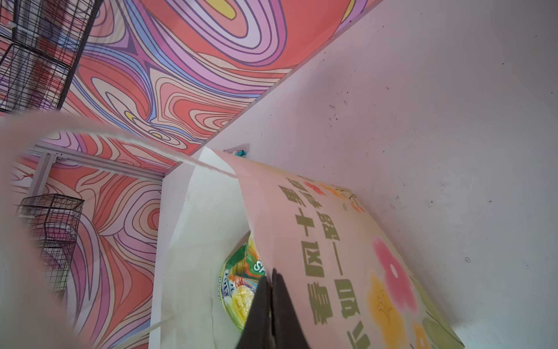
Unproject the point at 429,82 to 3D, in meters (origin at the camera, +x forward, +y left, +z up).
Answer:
(0.311, -0.259, 0.137)

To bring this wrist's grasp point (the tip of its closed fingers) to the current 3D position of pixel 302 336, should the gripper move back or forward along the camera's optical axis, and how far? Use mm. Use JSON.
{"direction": "back", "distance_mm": 35}

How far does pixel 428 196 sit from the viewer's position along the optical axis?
0.279 m

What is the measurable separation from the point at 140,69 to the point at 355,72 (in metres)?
0.526

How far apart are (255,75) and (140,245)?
779mm

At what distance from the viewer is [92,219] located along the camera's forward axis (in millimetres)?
727

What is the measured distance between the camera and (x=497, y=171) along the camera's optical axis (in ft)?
0.796

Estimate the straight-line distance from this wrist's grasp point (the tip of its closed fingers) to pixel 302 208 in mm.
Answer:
56

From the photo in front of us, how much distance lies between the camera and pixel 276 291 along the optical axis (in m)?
0.079

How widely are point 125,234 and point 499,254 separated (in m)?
1.020

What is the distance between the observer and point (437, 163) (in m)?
0.281

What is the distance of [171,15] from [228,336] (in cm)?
54.9

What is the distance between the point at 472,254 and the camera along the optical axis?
0.240 metres

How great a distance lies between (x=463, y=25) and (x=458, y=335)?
0.404 m

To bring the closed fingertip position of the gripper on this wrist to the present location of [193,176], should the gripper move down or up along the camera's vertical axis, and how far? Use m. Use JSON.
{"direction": "up", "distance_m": 0.048}

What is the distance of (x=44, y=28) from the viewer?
378 millimetres

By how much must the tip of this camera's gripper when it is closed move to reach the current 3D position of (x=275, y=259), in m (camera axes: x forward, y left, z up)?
(0.002, -0.005, 0.011)

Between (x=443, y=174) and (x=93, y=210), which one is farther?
(x=93, y=210)

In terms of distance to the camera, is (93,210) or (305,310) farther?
(93,210)

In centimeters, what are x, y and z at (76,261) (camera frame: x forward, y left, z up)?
(65.9, 64.4, -27.5)

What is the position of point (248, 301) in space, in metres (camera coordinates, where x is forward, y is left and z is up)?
(0.197, 0.019, -0.120)

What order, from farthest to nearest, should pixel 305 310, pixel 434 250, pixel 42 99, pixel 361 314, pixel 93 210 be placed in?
1. pixel 93 210
2. pixel 42 99
3. pixel 434 250
4. pixel 361 314
5. pixel 305 310

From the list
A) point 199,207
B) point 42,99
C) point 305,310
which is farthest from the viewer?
point 42,99

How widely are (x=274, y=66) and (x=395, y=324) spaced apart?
0.554 meters

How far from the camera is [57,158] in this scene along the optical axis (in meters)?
0.701

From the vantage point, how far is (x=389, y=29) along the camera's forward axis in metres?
0.373
